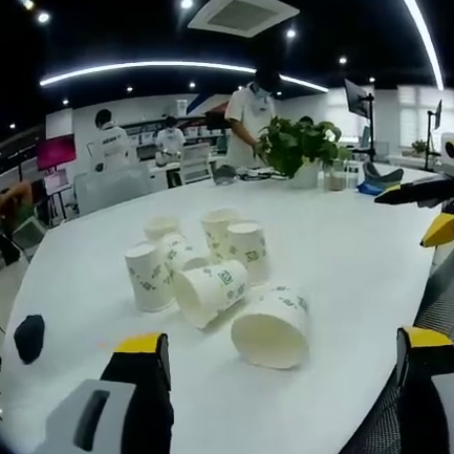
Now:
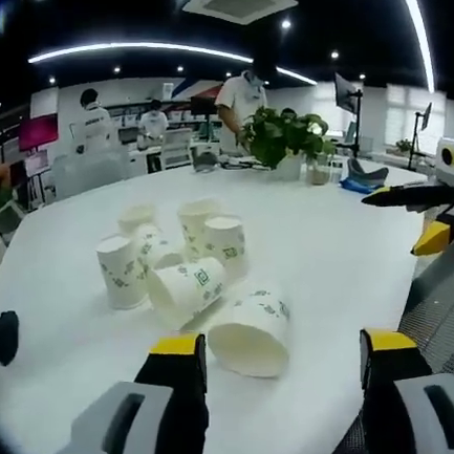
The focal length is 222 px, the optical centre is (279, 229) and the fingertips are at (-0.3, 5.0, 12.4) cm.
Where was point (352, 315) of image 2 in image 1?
[371, 310]
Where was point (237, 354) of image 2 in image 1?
[259, 348]
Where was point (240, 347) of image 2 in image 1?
[262, 338]
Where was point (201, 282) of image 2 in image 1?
[225, 282]
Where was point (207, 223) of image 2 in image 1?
[229, 229]
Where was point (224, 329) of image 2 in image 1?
[246, 322]
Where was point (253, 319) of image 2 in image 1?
[273, 310]
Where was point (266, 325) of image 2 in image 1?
[286, 316]
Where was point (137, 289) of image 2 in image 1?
[164, 293]
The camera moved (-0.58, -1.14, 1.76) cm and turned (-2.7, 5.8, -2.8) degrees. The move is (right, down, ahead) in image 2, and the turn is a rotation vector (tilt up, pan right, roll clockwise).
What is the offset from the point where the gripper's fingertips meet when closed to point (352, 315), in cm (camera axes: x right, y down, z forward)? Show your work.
Same point in image 1: (371, 310)
Lens distortion: too large to triangulate
Depth ~ 25.7 cm
Right of the camera ~ 9.3 cm
Down from the camera ~ 10.8 cm
From the fingertips = (right, down, depth) - fingertips = (9.3, 10.8, 25.7) - (-0.3, 5.0, 12.4) = (9.6, 5.8, 13.3) cm
Between the fingers? no
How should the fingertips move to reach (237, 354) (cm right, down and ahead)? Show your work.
Same point in image 1: (259, 348)
Lens distortion: too large to triangulate
Depth ~ 17.4 cm
Right of the camera ~ -3.8 cm
Down from the camera ~ 11.2 cm
From the fingertips = (right, down, depth) - fingertips = (-3.8, 11.2, 17.4) - (-0.3, 5.0, 12.4) = (-3.5, 6.2, 5.0) cm
Between the fingers? no
